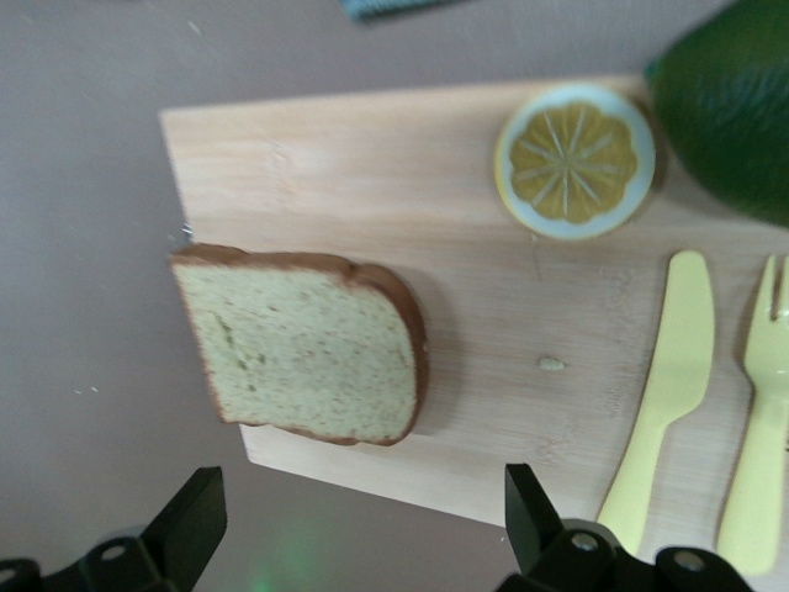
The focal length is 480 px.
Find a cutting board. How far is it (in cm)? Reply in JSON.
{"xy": [494, 407], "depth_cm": 24.6}
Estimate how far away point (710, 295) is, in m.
0.18
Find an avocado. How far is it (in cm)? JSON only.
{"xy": [727, 111], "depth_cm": 11.7}
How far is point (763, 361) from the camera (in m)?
0.18
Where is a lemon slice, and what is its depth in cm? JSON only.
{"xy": [575, 159], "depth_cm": 18.2}
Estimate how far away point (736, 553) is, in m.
0.22
